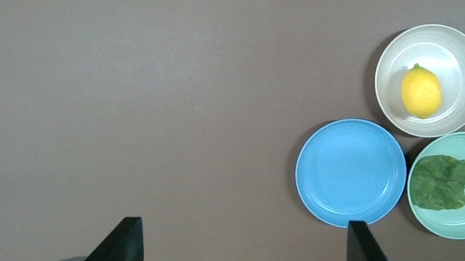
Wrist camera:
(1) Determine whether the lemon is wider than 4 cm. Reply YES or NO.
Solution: YES.
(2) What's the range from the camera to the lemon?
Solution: Roughly 56.9 cm.
